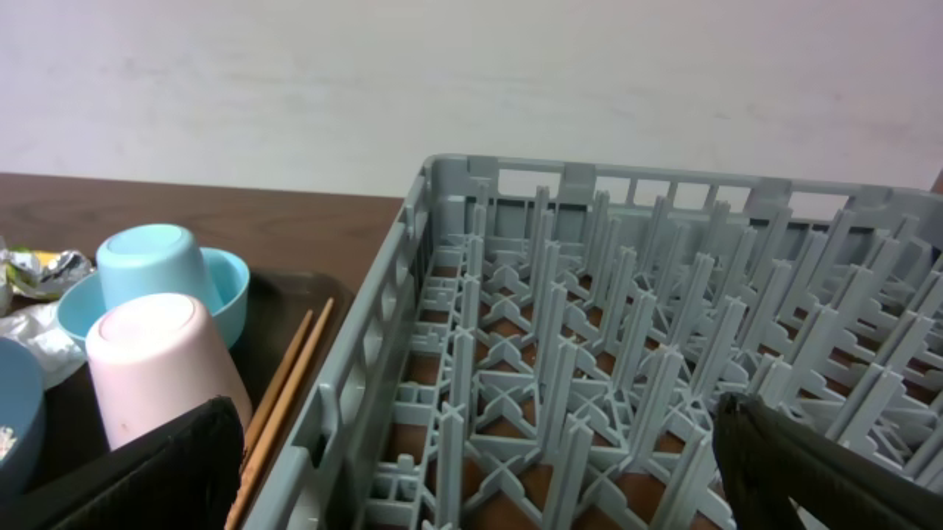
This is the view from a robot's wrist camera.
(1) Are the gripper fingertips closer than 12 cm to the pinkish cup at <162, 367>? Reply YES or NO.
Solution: NO
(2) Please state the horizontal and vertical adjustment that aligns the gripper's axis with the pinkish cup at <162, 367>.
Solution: left 15.2 cm, down 7.3 cm
